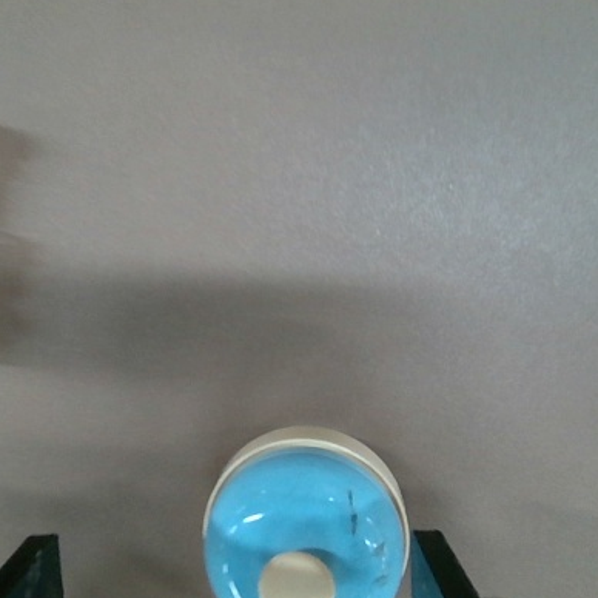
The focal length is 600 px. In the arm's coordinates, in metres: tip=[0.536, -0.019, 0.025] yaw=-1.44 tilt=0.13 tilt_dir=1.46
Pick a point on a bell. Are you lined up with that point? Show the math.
Bell: at (305, 560)
Going straight down, the gripper lands at: (235, 543)
Gap right in the image ~ 0.020 m
Gap up in the image ~ -0.002 m
Image right, in the arm's axes = (cos(yaw), sin(yaw)) = (cos(-1.44), sin(-1.44)) = (0.130, -0.991)
Image up, in the arm's axes = (-sin(yaw), cos(yaw)) = (0.991, 0.130)
Move = gap right * image right + gap up * image up = 0.020 * (0.130, -0.991) + (-0.002) * (0.991, 0.130) = (0.001, -0.020) m
Target = tip + move = (0.536, -0.019) + (0.001, -0.020) = (0.537, -0.039) m
Length of the move = sqrt(0.001**2 + (-0.020)**2) = 0.02002 m
Lined up (within 0.02 m)? 0.02002 >= 0.02, so no
